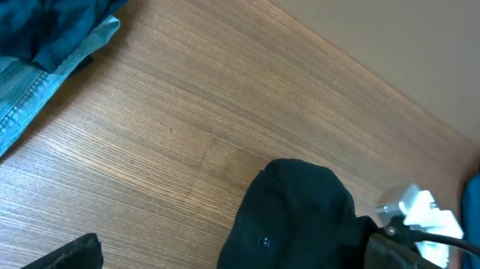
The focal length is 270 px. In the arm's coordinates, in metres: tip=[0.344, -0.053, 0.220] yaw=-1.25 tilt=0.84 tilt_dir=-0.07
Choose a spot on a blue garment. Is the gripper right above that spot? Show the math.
Blue garment: at (12, 88)
Where the gripper would land: (148, 239)
Error right in the image: about -0.145 m
Error up in the image: about 0.136 m
Image right, in the arm's axes = (cos(yaw), sin(yaw)) = (cos(-1.25), sin(-1.25)) = (0.315, -0.949)
Image up, in the arm's axes = (-sin(yaw), cos(yaw)) = (0.949, 0.315)
Move = error right * image right + error up * image up = -0.145 * (0.315, -0.949) + 0.136 * (0.949, 0.315) = (0.083, 0.180) m
Goal = tip + move = (0.344, -0.053) + (0.083, 0.180) = (0.427, 0.127) m
Distance to move = sqrt(0.083^2 + 0.180^2) = 0.198 m
Lined up (within 0.02 m)? 0.198 >= 0.02, so no
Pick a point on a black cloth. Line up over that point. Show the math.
Black cloth: at (34, 30)
Where the gripper would land: (148, 239)
Error right in the image: about -0.127 m
Error up in the image: about 0.176 m
Image right, in the arm's axes = (cos(yaw), sin(yaw)) = (cos(-1.25), sin(-1.25)) = (0.315, -0.949)
Image up, in the arm's axes = (-sin(yaw), cos(yaw)) = (0.949, 0.315)
Move = error right * image right + error up * image up = -0.127 * (0.315, -0.949) + 0.176 * (0.949, 0.315) = (0.127, 0.176) m
Goal = tip + move = (0.344, -0.053) + (0.127, 0.176) = (0.471, 0.123) m
Distance to move = sqrt(0.127^2 + 0.176^2) = 0.217 m
Lined up before moving (within 0.02 m)? 0.217 >= 0.02, so no
